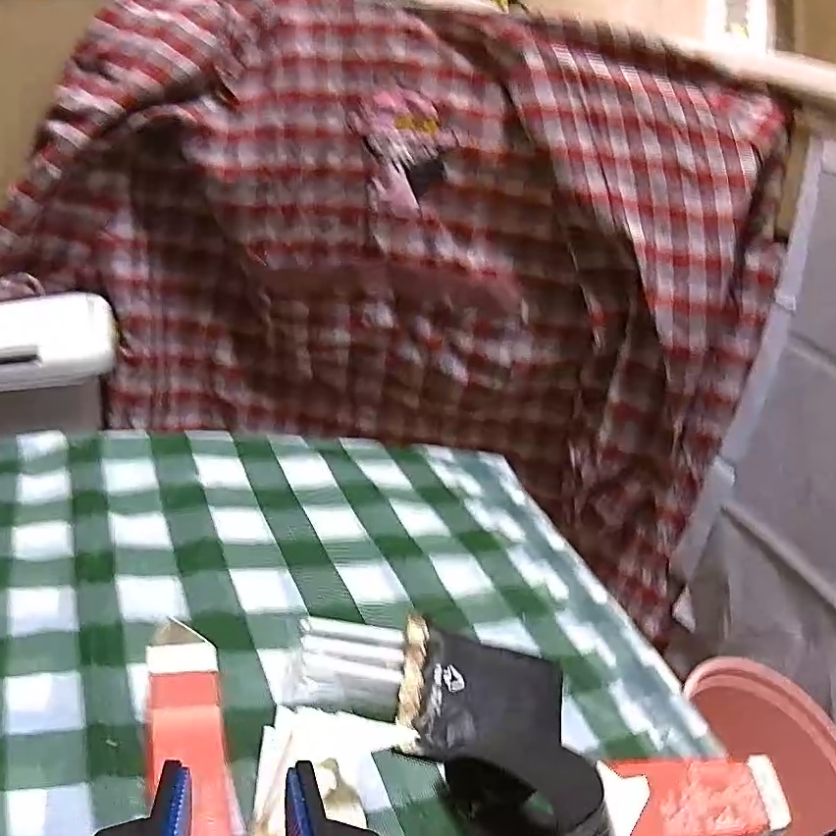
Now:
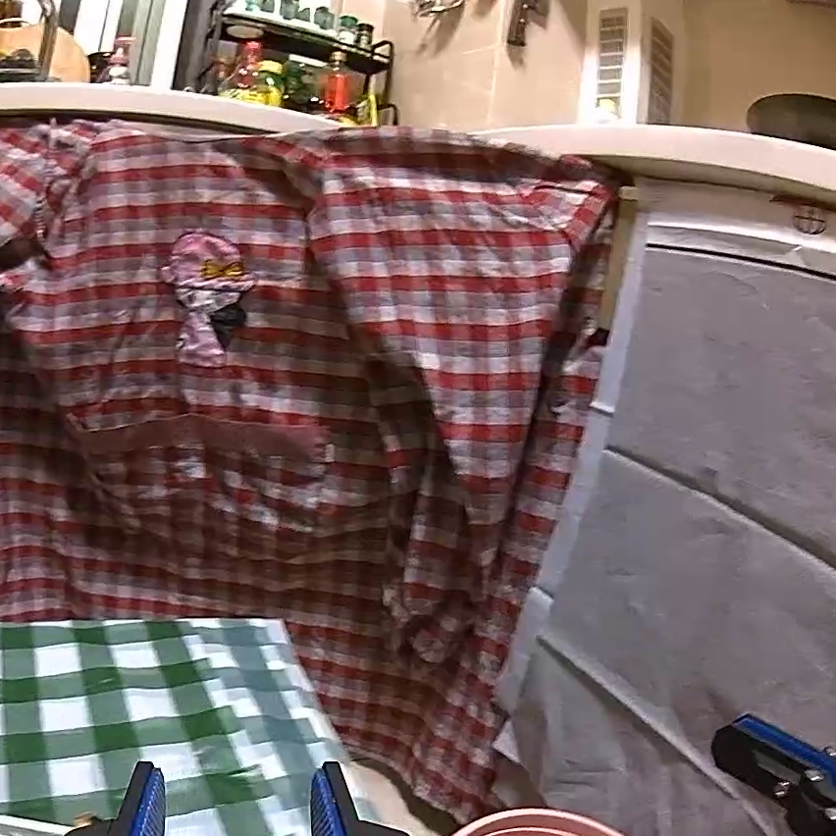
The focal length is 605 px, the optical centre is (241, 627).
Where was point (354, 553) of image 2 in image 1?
[535, 414]
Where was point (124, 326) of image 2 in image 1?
[311, 169]
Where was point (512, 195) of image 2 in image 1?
[701, 100]
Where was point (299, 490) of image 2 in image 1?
[493, 343]
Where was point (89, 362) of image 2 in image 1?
[273, 202]
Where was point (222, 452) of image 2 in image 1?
[414, 299]
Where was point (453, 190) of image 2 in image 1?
[649, 85]
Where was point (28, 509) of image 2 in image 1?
[190, 353]
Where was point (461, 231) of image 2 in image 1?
[659, 122]
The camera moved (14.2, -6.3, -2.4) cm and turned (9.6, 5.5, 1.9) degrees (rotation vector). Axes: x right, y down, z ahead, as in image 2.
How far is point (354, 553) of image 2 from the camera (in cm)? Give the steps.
Match in image 1: (535, 414)
Lens distortion: too large to triangulate
Estimated depth: about 69.9 cm
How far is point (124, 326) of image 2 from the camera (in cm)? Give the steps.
Match in image 1: (311, 169)
Lens distortion: too large to triangulate
Estimated depth: about 62.5 cm
